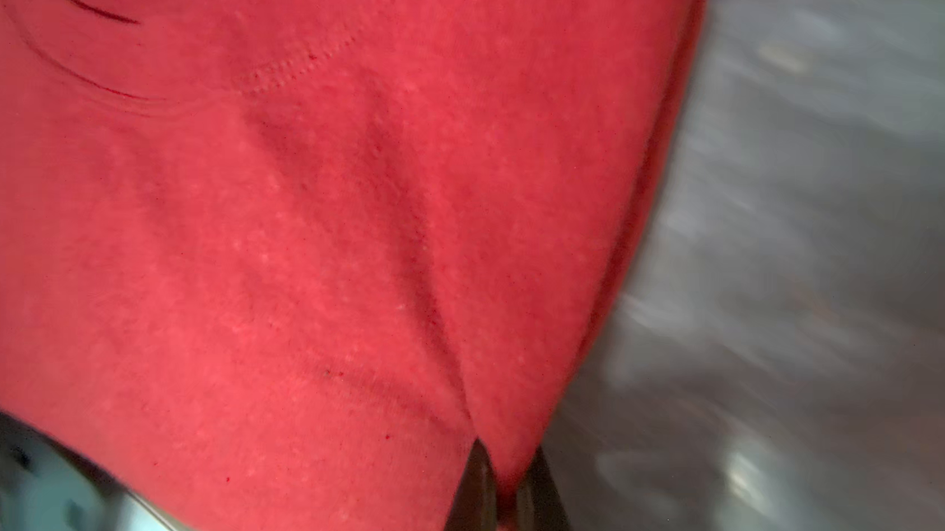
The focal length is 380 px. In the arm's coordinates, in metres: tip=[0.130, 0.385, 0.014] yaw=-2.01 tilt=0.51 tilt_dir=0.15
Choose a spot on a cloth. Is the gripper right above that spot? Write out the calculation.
Cloth: at (319, 142)
Spot straight below the gripper: (504, 461)
Error right in the picture ≈ -0.051 m
Error up in the picture ≈ 0.076 m
Picture right, in the arm's axes = (cos(yaw), sin(yaw)) = (cos(-2.01), sin(-2.01)) = (-0.425, -0.905)
Picture up, in the arm's axes = (-sin(yaw), cos(yaw)) = (0.905, -0.425)
Move = error right × picture right + error up × picture up = -0.051 × (-0.425, -0.905) + 0.076 × (0.905, -0.425) = (0.090, 0.014) m
Target = tip + move = (0.130, 0.385) + (0.090, 0.014) = (0.220, 0.399) m
Distance to move = √(0.090² + 0.014²) = 0.091 m
Lined up (within 0.02 m)? 0.091 ≥ 0.02, so no
